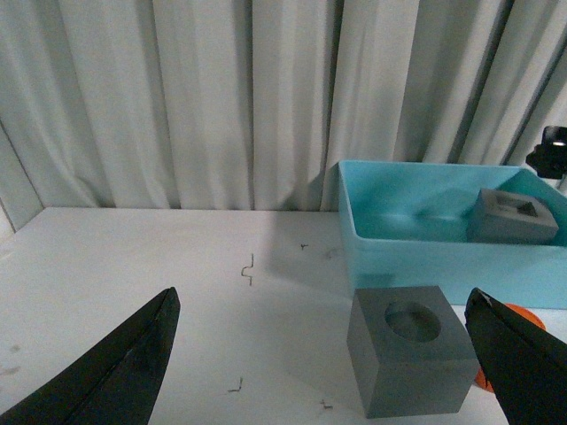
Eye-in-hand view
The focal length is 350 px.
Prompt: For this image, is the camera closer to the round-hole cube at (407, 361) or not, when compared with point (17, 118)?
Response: Yes

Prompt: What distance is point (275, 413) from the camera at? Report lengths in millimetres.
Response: 335 millimetres

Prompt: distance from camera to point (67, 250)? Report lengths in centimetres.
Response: 54.5 centimetres

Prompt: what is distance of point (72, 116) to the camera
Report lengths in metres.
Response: 0.555 metres

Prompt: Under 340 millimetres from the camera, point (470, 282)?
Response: No

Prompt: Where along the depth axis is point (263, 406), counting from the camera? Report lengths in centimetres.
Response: 34.0 centimetres

